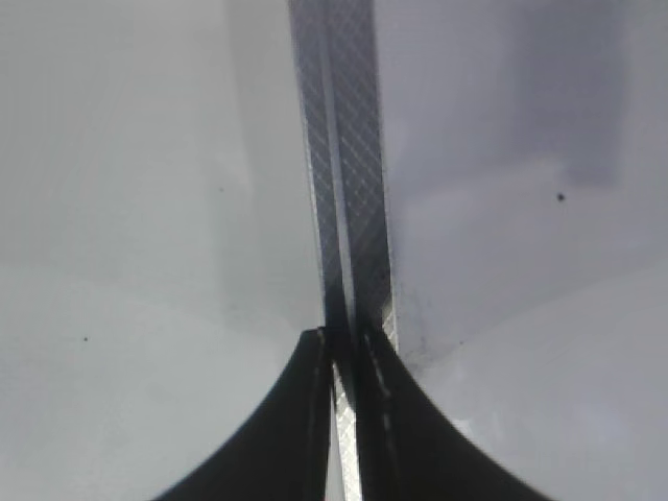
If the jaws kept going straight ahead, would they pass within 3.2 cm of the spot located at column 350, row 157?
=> no
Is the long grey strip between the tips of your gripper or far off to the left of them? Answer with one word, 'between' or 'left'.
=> Between
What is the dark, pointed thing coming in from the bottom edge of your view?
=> a pair of gripper fingers
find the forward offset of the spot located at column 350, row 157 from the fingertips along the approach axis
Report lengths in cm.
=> 1.8 cm
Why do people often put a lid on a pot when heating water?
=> A lid keeps the heat in, so the water boils sooner.
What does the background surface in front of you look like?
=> It is a plain, pale grey surface with a few small dark specks.
